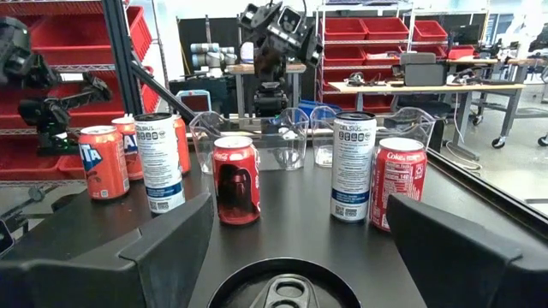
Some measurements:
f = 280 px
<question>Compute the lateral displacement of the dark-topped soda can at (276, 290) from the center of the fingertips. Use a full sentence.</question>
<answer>The lateral shift required before the jaws line up with the dark-topped soda can at (276, 290) is 1.0 cm to the left.</answer>
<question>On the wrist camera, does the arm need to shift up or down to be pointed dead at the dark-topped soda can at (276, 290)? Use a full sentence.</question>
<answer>In this camera frame, the fingers aim at the dark-topped soda can at (276, 290) once they move down.</answer>
